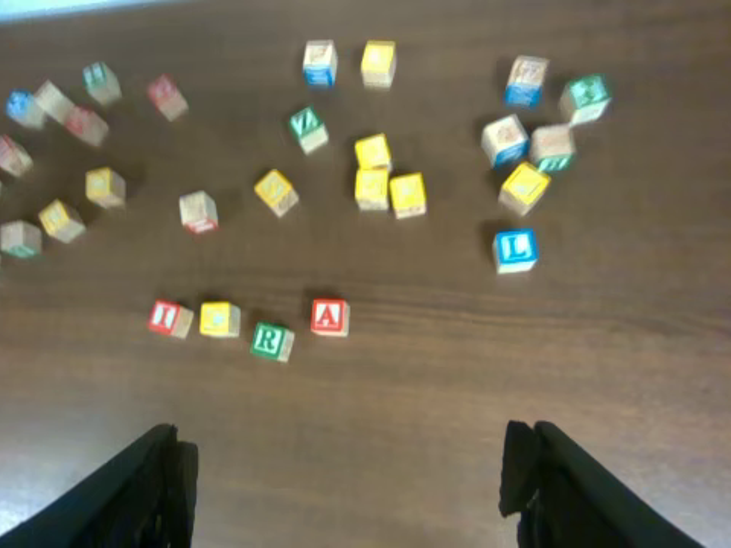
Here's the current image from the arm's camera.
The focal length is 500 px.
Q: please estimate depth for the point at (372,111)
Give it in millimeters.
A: 550 millimeters
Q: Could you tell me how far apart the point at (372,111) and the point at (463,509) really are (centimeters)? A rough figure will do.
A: 41 centimeters
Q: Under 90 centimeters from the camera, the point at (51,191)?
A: yep
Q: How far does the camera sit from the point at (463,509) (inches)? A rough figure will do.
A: 17 inches
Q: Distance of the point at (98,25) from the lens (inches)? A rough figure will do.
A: 26 inches
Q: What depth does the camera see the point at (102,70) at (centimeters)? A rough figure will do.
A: 58 centimeters
